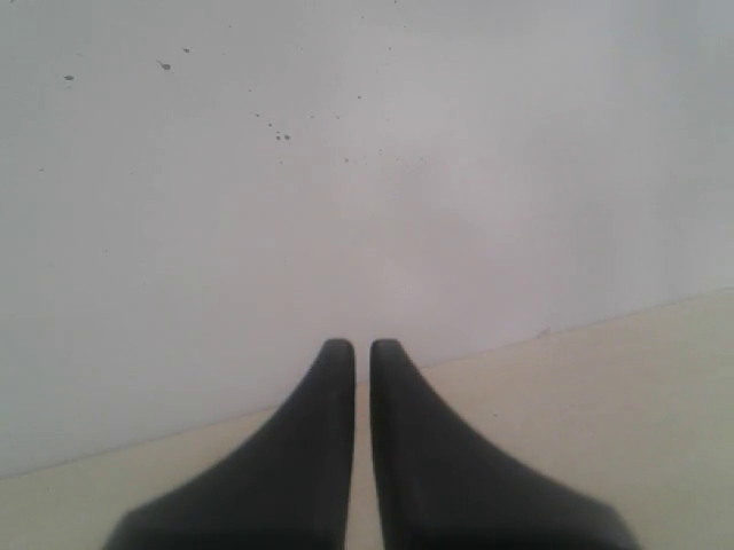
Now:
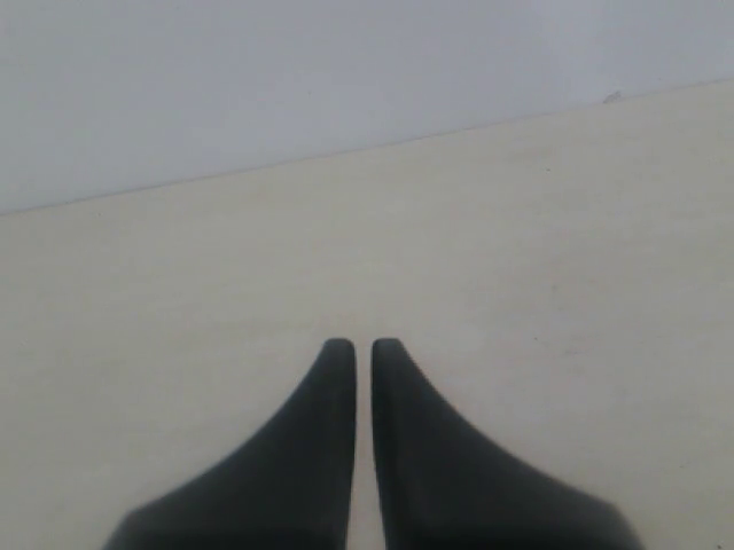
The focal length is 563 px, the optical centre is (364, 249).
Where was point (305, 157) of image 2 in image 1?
[260, 411]
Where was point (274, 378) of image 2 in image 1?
out of view
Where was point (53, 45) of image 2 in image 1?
[19, 328]
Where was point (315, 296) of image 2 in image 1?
out of view
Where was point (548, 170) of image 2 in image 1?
[491, 418]
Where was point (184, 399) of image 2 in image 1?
out of view
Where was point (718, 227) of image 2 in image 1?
[651, 480]
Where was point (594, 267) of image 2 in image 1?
hidden
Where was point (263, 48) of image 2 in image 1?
[220, 316]
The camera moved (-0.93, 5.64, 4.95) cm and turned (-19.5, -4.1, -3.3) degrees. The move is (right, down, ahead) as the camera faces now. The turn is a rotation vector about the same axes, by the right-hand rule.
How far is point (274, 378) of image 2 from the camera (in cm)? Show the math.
Match in image 1: out of view, so can't triangulate
Depth by eye ≈ 38.2 cm
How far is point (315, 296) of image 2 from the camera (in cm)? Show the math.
Match in image 1: out of view, so can't triangulate
Depth by eye ≈ 44.7 cm
